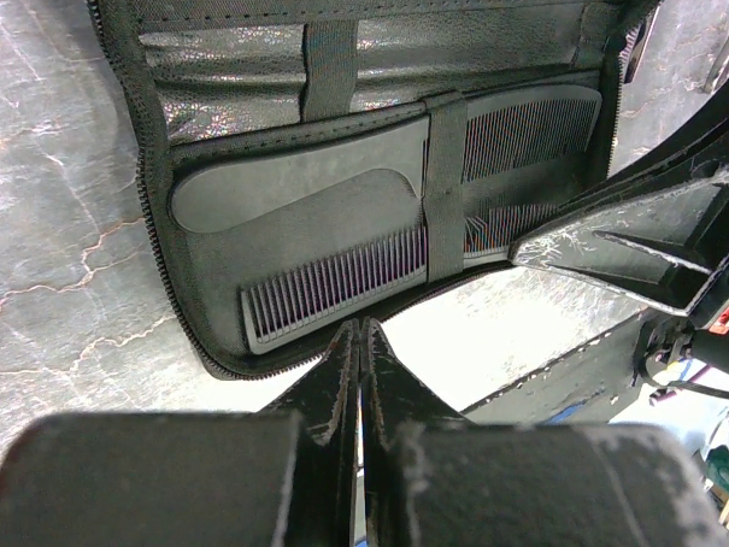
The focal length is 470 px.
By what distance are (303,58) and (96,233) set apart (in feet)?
0.261

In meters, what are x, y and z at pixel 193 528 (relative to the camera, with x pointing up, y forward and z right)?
(-0.016, 0.030, -0.011)

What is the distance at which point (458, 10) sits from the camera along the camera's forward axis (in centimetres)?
16.1

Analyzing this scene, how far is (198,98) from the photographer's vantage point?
13.1cm

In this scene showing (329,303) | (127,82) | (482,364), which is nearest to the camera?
(127,82)

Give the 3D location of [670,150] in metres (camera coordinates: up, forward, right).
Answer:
(0.052, 0.196, 0.129)

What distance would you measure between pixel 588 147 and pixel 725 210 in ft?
0.236

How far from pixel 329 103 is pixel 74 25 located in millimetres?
71

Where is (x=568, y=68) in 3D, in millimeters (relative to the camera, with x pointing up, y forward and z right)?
(92, 208, 91)

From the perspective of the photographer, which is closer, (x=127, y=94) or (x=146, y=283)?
(x=127, y=94)

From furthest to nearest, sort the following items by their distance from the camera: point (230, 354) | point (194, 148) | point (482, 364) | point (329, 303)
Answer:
point (482, 364)
point (329, 303)
point (230, 354)
point (194, 148)

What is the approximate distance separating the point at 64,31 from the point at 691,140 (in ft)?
0.728

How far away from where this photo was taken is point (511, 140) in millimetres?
206

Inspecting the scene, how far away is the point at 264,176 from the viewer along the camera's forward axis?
0.146 meters

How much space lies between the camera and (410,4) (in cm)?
14.9

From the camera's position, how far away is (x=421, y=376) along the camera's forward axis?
0.253 m

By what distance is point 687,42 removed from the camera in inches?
10.81

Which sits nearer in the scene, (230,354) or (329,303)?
(230,354)

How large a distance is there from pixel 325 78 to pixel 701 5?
0.844ft

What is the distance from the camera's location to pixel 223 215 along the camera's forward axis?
14.4 cm

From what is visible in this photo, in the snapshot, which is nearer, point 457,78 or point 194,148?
point 194,148

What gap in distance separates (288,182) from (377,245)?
0.167 ft

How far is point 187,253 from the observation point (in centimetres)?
14.4
